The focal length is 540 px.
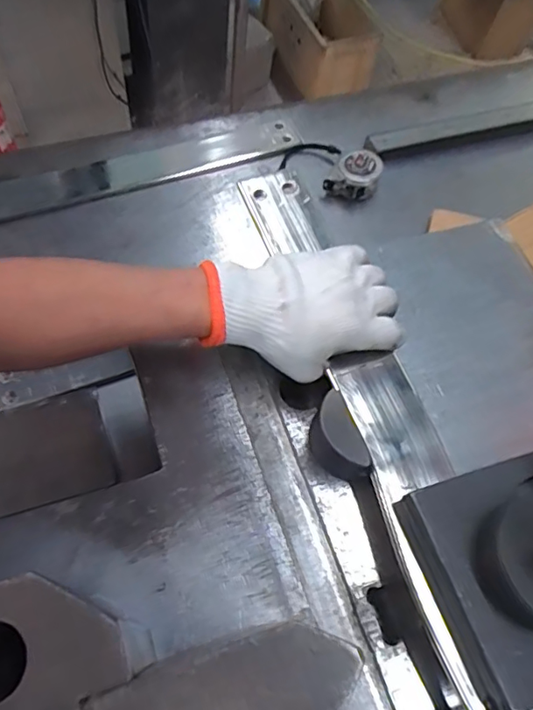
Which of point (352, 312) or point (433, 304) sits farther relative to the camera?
point (433, 304)

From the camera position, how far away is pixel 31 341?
1.137 ft

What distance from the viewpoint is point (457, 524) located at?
35.5 cm

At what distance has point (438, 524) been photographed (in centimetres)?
35.2

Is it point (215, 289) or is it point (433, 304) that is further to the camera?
point (433, 304)

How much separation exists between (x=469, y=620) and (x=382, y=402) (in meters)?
0.150

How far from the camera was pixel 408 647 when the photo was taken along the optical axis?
1.204 feet

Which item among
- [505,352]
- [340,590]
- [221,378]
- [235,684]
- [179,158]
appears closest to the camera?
[235,684]

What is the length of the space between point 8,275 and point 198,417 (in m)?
0.170

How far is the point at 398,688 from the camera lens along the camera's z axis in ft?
1.140

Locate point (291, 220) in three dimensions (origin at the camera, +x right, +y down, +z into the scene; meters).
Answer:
(0.020, -0.116, 0.472)

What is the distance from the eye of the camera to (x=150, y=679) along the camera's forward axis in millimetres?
203

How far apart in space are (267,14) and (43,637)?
2343 millimetres

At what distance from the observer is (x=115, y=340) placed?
369 millimetres

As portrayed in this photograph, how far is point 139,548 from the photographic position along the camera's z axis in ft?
1.205

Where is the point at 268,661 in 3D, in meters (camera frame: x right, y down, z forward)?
(0.000, 0.119, 0.209)

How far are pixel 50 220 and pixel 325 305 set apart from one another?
17.31 inches

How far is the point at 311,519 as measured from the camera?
1.288ft

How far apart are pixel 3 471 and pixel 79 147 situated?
1.530 feet

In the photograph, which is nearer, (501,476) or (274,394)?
(501,476)

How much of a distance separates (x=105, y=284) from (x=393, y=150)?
0.553 metres

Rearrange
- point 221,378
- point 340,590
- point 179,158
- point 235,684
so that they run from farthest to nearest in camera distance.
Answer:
1. point 179,158
2. point 221,378
3. point 340,590
4. point 235,684

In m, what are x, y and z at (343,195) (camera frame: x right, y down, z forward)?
(0.099, -0.209, 0.724)
